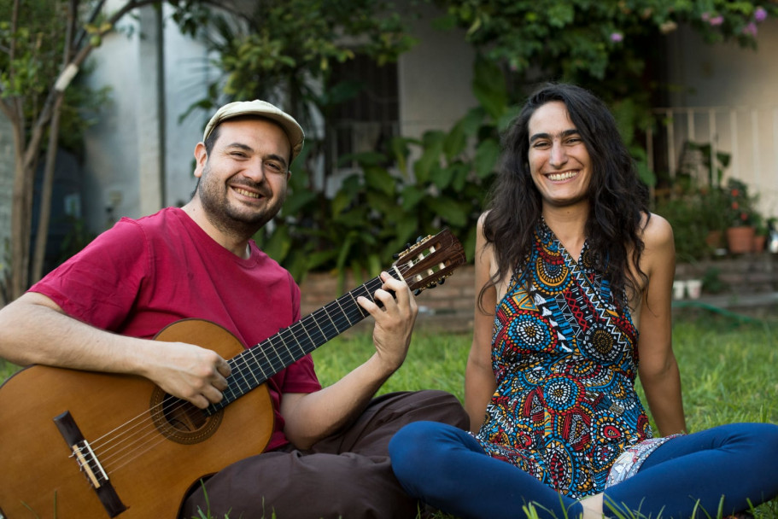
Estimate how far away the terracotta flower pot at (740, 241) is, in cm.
723.8
